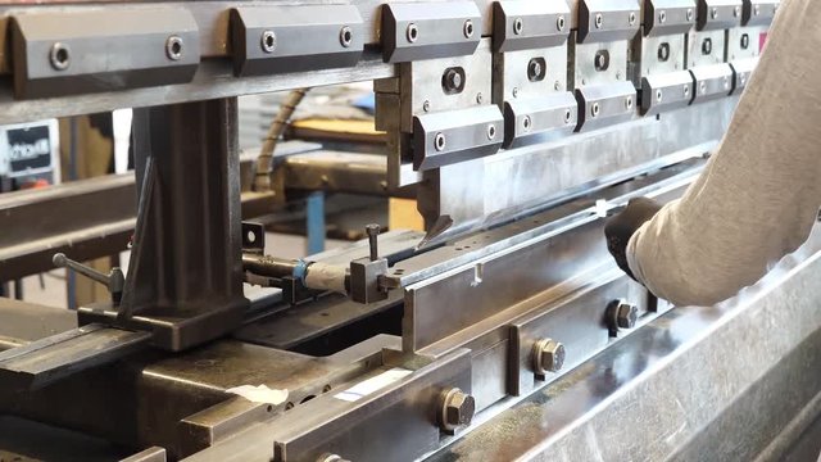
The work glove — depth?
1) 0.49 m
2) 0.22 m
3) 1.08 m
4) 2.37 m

4

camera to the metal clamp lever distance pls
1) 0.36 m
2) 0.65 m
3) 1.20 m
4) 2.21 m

4

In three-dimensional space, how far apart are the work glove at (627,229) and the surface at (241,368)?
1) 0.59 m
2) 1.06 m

1

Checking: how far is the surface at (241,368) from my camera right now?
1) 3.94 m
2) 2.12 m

2

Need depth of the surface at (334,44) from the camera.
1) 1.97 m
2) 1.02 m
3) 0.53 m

1

